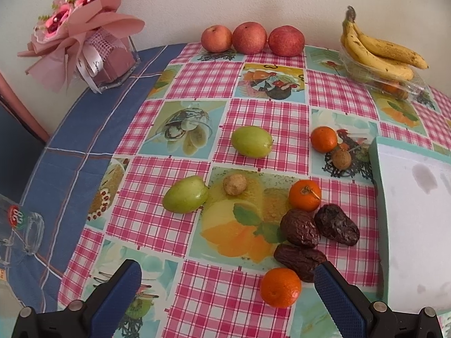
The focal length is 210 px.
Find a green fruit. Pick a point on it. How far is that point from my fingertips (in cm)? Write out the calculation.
Where the fingertips would meet: at (225, 254), depth ≈ 13.1 cm
Green fruit: at (251, 141), depth ≈ 23.2 cm
Ahead = object depth - fingertip depth = 23.2 - 13.1 = 10.1 cm
Right of the fingertips ≈ 3.0 cm
Down from the fingertips ≈ -10.3 cm
Straight-line distance = √(ahead² + right² + down²) = √(10.1² + 3.0² + (-10.3)²) = 14.7 cm
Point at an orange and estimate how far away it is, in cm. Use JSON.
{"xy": [281, 283], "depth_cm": 16.9}
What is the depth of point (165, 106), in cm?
32.6
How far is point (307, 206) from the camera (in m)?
0.202
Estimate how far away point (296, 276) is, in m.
0.173
